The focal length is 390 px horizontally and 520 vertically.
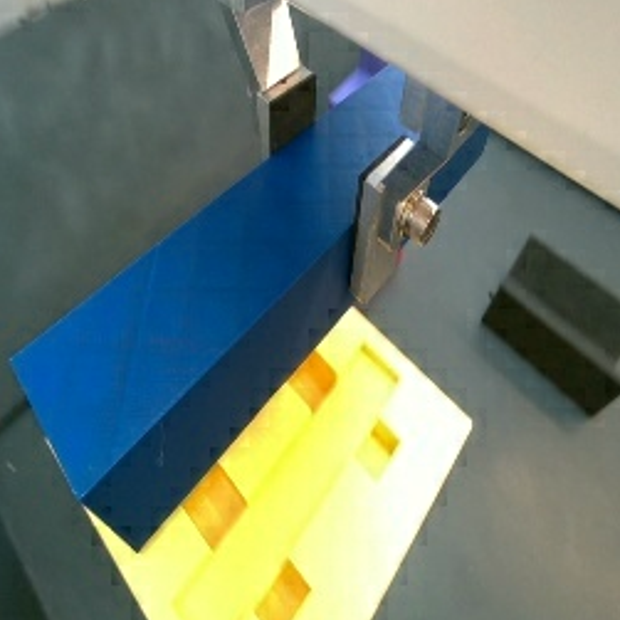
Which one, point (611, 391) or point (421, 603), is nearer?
point (421, 603)

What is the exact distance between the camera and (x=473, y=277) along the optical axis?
1.420ft

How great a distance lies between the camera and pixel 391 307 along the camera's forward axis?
411mm

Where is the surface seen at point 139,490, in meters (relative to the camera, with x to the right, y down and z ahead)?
(-0.045, 0.036, 0.101)

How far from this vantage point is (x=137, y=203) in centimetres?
39.0

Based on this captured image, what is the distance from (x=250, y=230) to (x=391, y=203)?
45 millimetres

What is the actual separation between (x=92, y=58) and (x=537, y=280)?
1.565 ft

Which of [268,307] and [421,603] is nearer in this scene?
[268,307]

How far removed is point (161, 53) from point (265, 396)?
14.67 inches

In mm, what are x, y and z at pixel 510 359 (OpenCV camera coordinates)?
(201, 37, 390)

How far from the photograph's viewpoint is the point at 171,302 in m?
0.113

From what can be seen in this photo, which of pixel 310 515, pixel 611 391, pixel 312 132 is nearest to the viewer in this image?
pixel 312 132

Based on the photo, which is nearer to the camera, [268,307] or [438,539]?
[268,307]

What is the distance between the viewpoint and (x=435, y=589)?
29.9 centimetres

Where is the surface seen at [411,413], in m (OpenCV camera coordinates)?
(0.079, 0.061, 0.303)

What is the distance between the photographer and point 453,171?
180 mm

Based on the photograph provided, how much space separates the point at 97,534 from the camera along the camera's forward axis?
0.303 m

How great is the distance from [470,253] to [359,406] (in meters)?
0.225

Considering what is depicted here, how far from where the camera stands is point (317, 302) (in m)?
0.134

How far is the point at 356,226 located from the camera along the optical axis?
13.1 centimetres

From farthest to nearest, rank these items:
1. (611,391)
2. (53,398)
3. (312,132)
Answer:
1. (611,391)
2. (312,132)
3. (53,398)

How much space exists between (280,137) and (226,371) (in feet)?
0.235

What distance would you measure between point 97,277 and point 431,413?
320 mm
